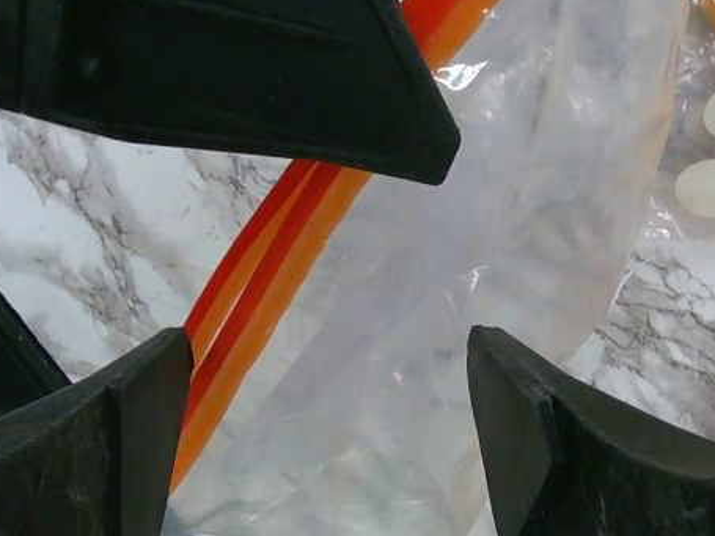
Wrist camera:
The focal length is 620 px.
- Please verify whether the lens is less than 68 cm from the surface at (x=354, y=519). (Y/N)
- Y
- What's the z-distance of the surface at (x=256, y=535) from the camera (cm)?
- Maybe 39.2 cm.
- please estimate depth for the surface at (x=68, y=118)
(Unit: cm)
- 9.9 cm from the camera.
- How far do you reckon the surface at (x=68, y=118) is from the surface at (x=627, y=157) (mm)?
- About 307 mm apart.
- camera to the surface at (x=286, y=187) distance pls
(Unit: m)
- Close to 0.140 m.
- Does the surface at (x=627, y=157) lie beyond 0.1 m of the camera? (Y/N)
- Y
